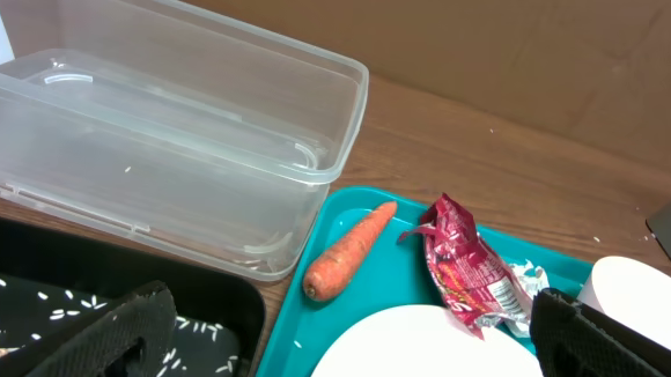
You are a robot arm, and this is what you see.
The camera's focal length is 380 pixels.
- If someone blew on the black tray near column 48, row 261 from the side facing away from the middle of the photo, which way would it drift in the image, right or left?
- right
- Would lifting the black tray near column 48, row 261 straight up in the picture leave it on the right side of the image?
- no
